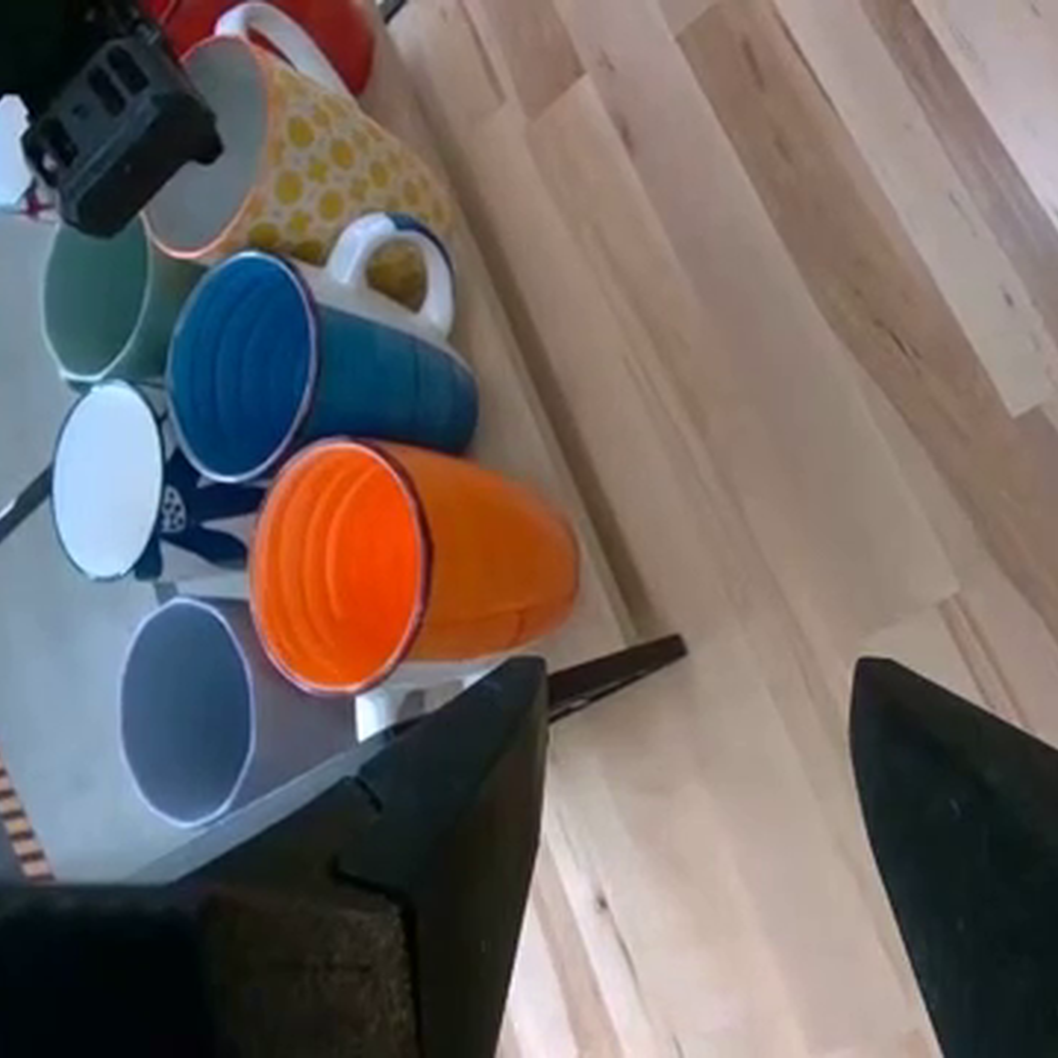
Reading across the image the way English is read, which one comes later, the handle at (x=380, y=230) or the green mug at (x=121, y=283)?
The handle.
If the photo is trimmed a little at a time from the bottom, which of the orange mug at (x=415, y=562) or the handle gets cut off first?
The orange mug.
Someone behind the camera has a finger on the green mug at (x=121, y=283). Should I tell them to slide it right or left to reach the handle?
Right.
